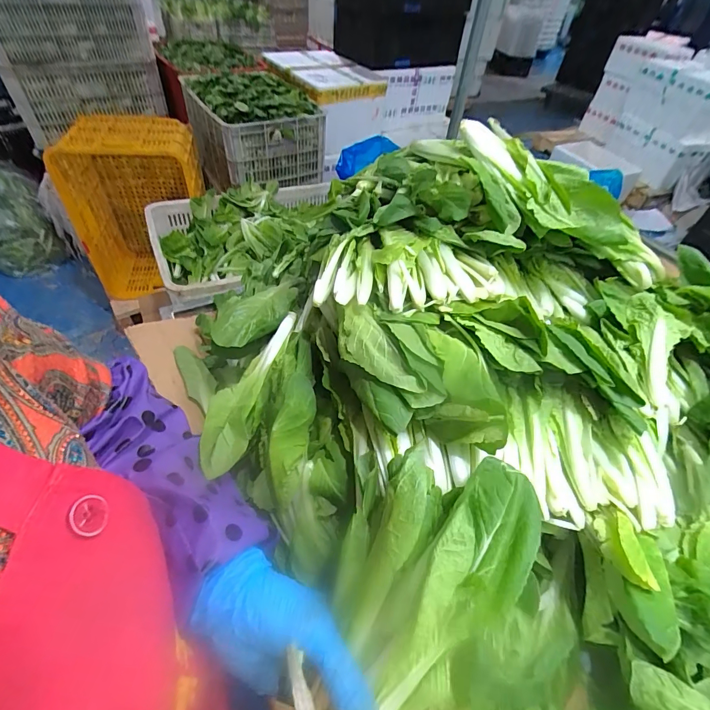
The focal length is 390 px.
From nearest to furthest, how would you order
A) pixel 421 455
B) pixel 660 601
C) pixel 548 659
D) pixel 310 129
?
pixel 421 455
pixel 660 601
pixel 548 659
pixel 310 129

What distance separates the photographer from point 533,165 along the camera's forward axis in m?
0.418

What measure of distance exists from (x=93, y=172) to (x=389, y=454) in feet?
4.974

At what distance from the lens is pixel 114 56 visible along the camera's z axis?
4.610 feet

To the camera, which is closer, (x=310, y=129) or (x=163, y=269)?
(x=163, y=269)

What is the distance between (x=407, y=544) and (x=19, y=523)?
198mm

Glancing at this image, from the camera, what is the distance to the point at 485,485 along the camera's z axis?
0.970 feet

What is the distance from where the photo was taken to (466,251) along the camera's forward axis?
0.413 metres

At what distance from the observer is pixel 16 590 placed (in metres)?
0.159

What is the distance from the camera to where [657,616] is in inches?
12.04

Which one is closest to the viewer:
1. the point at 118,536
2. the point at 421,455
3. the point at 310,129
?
the point at 118,536

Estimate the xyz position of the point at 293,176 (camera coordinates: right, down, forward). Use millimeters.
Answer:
(-224, -653, 1432)

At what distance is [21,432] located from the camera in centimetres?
19.1

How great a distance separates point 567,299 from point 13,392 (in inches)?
19.46

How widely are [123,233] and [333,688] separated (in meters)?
1.715

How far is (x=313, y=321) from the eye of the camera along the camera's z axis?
482 mm

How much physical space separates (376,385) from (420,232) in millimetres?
199

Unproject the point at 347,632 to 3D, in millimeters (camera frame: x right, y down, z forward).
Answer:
(-5, 173, 243)

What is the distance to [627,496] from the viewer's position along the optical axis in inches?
13.61

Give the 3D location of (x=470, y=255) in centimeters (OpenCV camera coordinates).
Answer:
(12.1, -10.3, 40.9)

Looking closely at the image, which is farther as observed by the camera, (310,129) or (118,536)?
(310,129)

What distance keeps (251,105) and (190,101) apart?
0.344 meters

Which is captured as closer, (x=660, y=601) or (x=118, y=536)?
(x=118, y=536)
